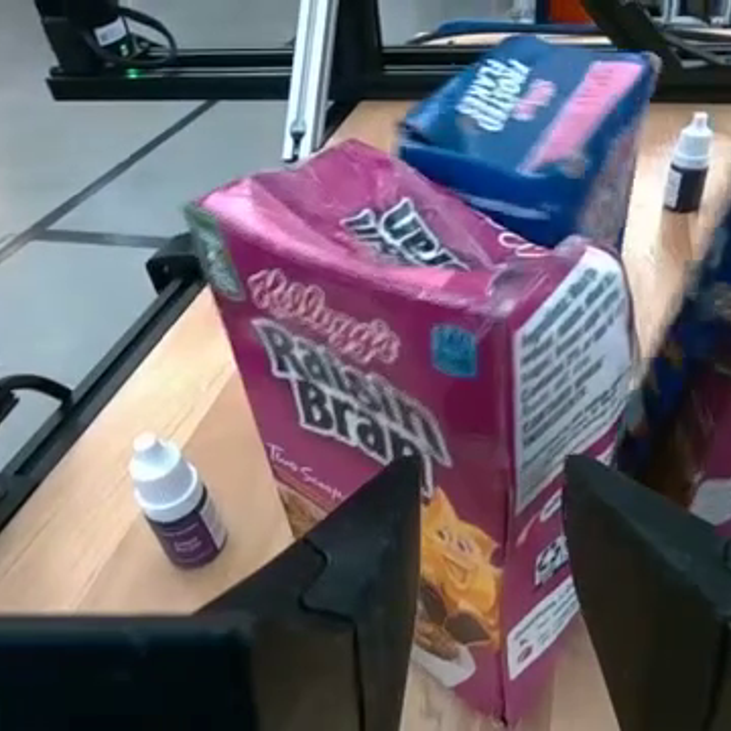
In this wrist-camera shot, is the blue box located at (524, 133) to the right or the left of the bottle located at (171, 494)?
Right.
Which direction in the image, down or up, should the bottle be moved toward the blue box located at (524, 133)?
Up.
moving the gripper 2 cm forward: do the fingertips end up short of the blue box located at (524, 133)? (yes/no)
Yes.
